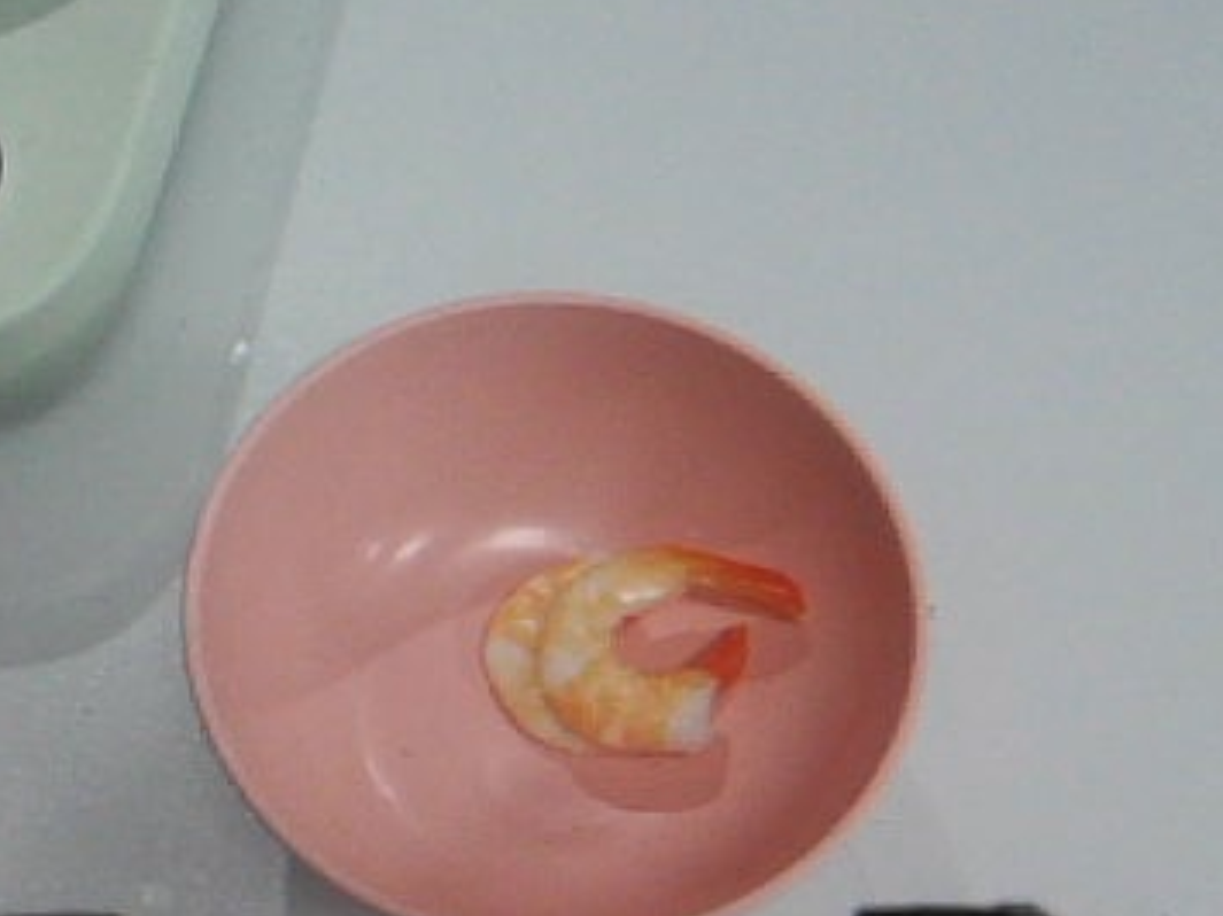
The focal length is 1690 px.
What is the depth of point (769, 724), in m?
0.335
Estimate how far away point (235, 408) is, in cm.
39.7
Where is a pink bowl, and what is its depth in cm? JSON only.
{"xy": [497, 439], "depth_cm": 35.3}
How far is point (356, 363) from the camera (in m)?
0.330
